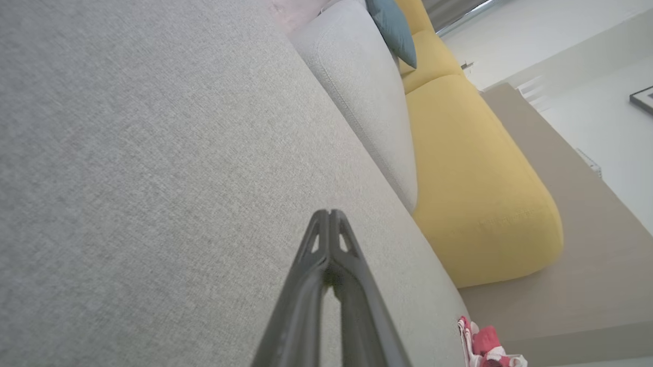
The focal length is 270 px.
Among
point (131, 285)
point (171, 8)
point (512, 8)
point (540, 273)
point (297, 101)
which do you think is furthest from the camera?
point (512, 8)

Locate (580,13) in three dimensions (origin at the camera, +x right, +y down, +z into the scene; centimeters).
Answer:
(171.5, -115.6, 172.5)

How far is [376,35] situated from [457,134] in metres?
0.611

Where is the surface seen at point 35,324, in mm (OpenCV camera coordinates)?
(-115, 55, 96)

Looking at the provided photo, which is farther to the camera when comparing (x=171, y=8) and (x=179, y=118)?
(x=171, y=8)

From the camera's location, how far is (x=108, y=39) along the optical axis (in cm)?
15.7

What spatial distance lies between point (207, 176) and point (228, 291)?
0.245 ft

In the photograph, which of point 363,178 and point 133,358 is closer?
point 133,358

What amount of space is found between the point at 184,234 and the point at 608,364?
3.779ft

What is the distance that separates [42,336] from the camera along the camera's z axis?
96 millimetres

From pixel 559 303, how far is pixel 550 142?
74.9 centimetres

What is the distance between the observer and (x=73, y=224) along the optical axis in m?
0.115

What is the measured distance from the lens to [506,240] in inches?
28.01

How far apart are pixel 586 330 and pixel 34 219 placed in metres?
1.041

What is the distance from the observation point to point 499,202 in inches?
28.30

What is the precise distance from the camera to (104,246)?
0.121 metres

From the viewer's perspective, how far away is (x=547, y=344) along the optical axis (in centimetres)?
71.7

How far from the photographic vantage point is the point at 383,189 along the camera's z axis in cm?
45.4

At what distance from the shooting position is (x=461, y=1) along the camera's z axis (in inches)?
120.11

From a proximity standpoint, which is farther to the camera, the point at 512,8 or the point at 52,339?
the point at 512,8

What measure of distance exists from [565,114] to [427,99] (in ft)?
3.045

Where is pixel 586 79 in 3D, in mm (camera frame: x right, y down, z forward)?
(1626, -656, 1605)

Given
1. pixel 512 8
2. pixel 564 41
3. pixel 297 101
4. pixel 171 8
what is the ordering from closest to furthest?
pixel 171 8
pixel 297 101
pixel 564 41
pixel 512 8
